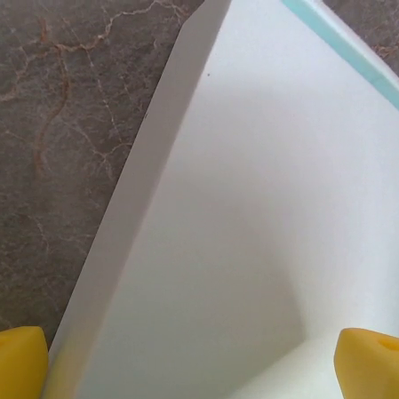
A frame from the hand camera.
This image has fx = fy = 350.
Input: Say the move that gets the fingers lined up with the sheet at <279, 223>.
Output: Right by 0.024 m and up by 0.028 m.
Input: In this picture, how far from the camera is the sheet at <279, 223>?
Output: 0.095 m.
